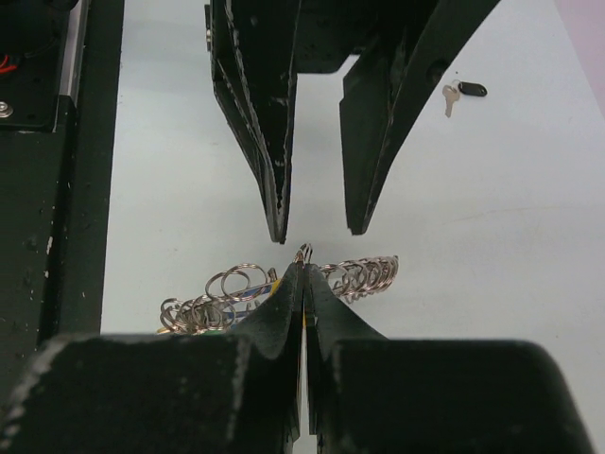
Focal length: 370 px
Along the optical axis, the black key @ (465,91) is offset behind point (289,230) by 5.5 in.
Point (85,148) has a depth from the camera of 14.0 in.
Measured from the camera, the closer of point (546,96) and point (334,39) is point (334,39).
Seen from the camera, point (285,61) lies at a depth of 4.5 in.
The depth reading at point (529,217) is 18.5 in.
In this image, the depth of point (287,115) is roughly 5.0 in.
